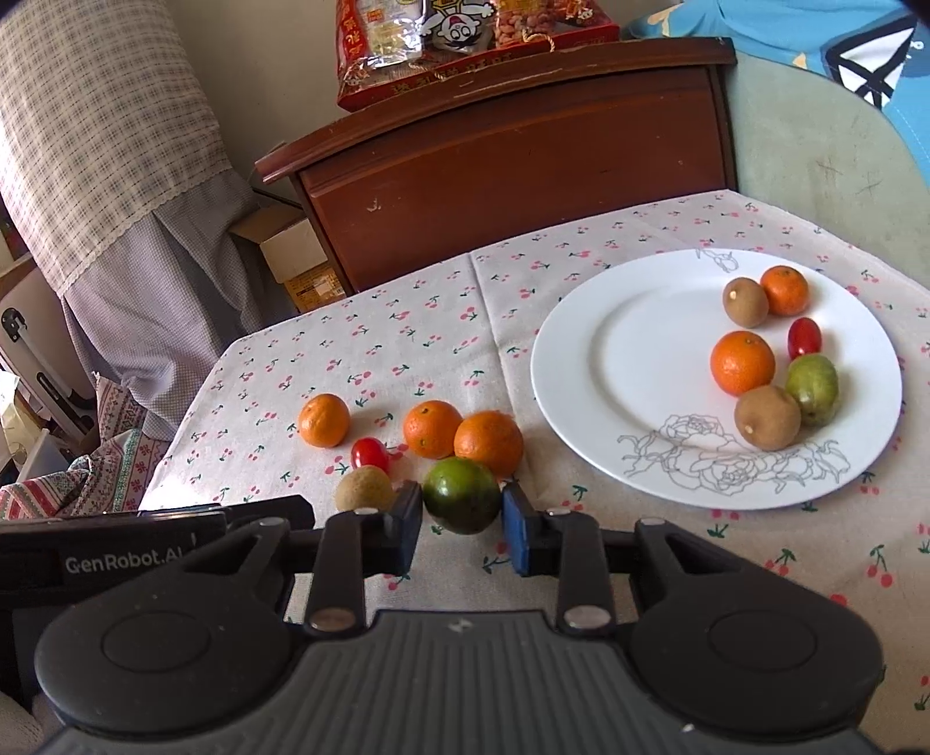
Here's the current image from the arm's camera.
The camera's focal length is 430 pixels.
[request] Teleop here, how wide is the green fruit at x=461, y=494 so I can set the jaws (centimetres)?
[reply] 2.7 centimetres
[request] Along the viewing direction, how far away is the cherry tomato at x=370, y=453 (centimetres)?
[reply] 21.3 centimetres
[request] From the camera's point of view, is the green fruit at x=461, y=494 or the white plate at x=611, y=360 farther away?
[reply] the white plate
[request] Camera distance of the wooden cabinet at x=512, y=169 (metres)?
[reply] 0.370 metres
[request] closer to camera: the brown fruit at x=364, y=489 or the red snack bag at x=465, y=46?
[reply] the brown fruit
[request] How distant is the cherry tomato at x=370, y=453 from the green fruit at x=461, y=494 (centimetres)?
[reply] 9.0 centimetres
